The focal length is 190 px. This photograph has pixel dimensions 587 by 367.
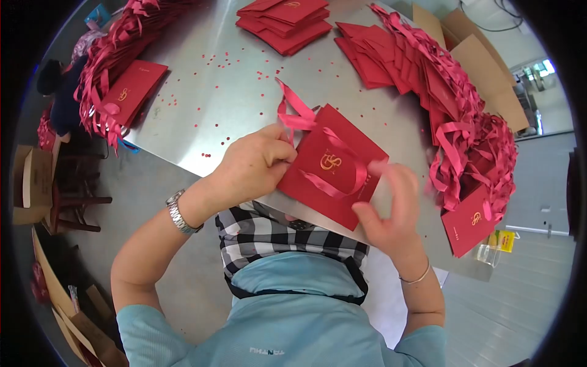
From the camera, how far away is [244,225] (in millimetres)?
445

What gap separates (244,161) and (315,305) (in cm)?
24.7

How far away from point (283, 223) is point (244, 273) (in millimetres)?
165

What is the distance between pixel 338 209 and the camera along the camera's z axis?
0.263 meters

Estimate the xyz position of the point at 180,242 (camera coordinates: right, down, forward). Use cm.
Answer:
(-14.4, 6.2, 19.5)

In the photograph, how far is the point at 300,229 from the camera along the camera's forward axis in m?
0.483

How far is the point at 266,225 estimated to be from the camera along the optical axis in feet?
1.521

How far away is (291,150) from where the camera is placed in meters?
0.229

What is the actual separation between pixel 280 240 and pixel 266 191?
0.273 metres

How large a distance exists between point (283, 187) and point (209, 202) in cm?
10.5

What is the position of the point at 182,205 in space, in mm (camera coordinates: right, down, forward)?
(-127, 13, 179)

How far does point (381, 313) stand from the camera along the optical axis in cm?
111.2

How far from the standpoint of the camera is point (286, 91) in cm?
26.6

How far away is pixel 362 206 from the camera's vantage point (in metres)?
0.208

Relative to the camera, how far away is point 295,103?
10.24 inches

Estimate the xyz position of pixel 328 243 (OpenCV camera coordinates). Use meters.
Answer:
(0.082, 0.131, 0.465)
